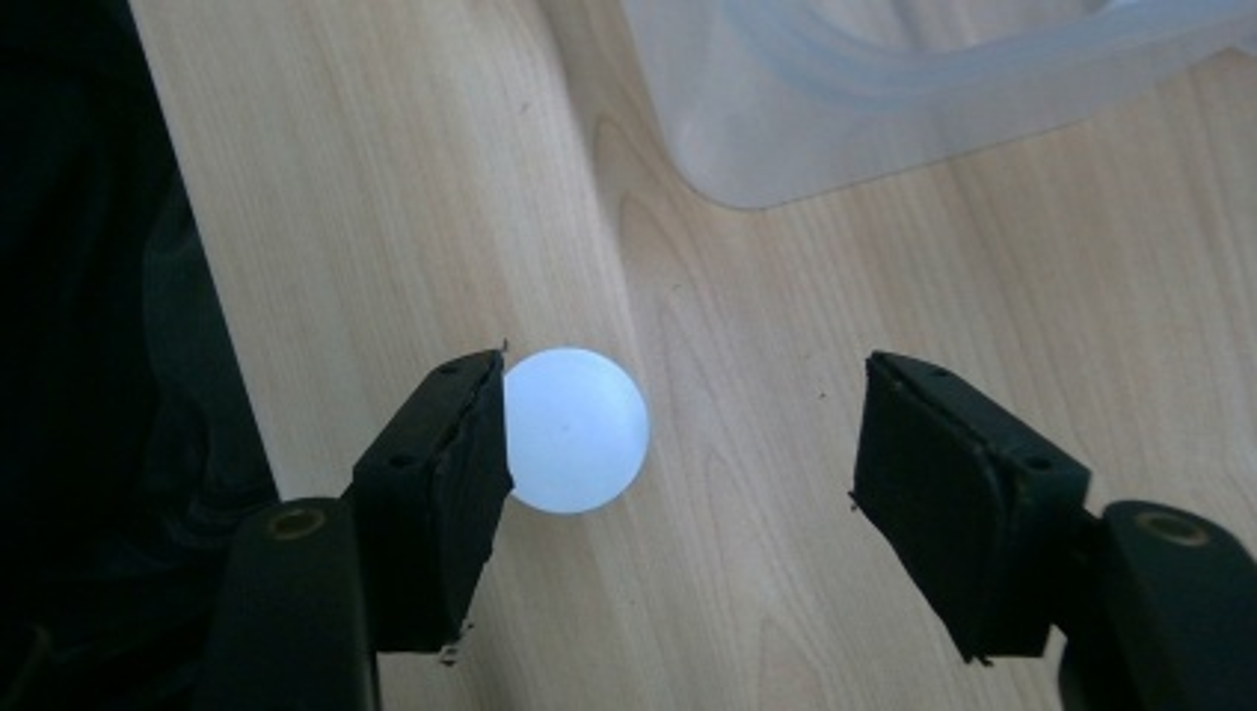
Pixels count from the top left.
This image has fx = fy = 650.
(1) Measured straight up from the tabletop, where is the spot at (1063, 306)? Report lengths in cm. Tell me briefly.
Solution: Relative to the tabletop, the height of the spot at (1063, 306) is 0.0 centimetres.
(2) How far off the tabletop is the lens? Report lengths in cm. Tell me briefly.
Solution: The camera is 20.9 centimetres above the tabletop.
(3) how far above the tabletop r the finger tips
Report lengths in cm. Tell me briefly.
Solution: The tool tip's height over the tabletop is 9.8 centimetres.
